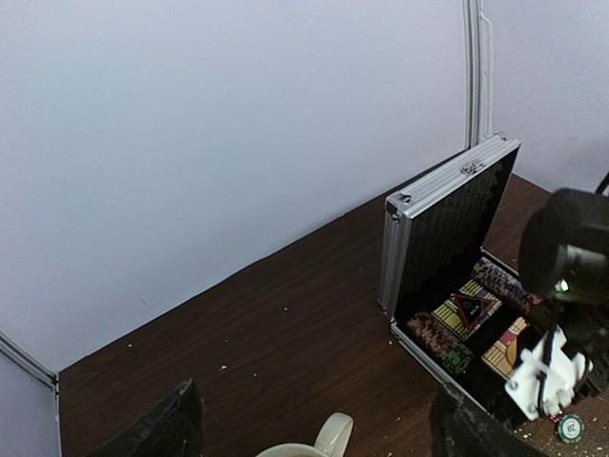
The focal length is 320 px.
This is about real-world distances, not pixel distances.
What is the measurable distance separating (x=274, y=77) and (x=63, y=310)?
0.553m

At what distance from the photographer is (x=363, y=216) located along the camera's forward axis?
0.649 m

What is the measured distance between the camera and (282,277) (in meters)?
0.569

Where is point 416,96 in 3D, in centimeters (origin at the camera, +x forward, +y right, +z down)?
(62.6, 22.5, -30.7)

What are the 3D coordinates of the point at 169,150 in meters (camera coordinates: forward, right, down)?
(0.439, -0.216, -0.131)

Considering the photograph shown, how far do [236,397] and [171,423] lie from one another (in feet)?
1.279

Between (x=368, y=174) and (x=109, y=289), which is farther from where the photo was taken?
(x=368, y=174)

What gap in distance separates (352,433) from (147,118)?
506 mm

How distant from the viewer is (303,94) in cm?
50.3

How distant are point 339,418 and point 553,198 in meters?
0.247

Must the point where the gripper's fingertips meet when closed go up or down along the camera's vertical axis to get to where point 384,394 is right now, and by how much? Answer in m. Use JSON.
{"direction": "down", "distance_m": 0.150}

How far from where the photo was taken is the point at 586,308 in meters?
0.179

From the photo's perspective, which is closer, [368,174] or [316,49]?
[316,49]

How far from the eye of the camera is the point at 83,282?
1.491ft

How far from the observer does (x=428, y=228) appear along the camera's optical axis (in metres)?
0.337

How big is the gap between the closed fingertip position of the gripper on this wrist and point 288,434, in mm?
333

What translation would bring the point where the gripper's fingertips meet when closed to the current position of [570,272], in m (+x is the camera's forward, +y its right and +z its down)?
(0.059, 0.157, -0.032)

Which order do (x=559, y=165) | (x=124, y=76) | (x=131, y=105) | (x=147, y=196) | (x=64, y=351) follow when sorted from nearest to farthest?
(x=124, y=76) → (x=131, y=105) → (x=147, y=196) → (x=64, y=351) → (x=559, y=165)

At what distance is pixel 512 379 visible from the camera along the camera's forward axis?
0.647 ft

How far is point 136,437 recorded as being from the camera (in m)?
0.058

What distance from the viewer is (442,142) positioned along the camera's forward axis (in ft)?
2.441

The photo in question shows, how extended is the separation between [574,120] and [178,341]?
35.62 inches

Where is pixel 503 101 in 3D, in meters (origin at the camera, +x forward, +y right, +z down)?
(0.649, 0.474, -0.339)

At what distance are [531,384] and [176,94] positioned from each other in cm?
52.7

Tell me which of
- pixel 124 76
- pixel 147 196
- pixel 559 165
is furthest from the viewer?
pixel 559 165

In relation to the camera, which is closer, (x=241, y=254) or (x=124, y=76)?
(x=124, y=76)

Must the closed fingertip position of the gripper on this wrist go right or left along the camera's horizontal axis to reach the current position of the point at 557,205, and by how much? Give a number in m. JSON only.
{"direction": "right", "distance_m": 0.146}
